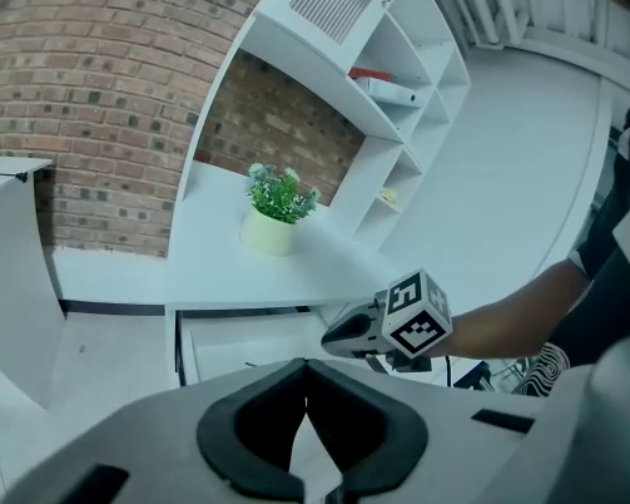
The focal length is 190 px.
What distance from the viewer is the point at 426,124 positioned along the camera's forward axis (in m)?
0.891

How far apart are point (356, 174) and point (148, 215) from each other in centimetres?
96.0

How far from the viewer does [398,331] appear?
0.198 metres

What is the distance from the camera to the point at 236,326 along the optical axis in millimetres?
362

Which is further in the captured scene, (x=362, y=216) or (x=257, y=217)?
(x=362, y=216)

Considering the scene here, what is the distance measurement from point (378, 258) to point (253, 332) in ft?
2.305

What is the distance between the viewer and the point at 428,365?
246mm

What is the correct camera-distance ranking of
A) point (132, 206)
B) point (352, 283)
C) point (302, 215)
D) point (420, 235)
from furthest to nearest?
point (420, 235), point (132, 206), point (352, 283), point (302, 215)

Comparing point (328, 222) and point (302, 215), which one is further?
point (328, 222)

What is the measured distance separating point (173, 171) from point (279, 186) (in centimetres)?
56.0

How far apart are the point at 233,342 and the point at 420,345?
15.04 inches

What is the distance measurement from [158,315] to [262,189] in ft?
3.225

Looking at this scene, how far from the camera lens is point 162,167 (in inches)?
22.28

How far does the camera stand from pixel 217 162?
0.676 m

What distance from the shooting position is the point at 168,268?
22.6cm

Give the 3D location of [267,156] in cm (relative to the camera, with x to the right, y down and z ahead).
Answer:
(-20.4, -42.4, 77.5)

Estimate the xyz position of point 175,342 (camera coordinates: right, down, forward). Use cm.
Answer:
(-24.9, 16.1, 26.8)

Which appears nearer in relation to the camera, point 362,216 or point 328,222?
point 362,216

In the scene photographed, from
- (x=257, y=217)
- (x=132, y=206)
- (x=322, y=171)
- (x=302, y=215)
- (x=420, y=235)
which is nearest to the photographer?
(x=257, y=217)

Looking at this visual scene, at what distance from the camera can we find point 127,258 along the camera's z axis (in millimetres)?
624

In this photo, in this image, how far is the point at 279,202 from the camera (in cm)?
37.9

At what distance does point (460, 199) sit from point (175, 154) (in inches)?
57.17

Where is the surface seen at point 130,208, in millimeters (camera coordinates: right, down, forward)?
(-730, -188, 562)
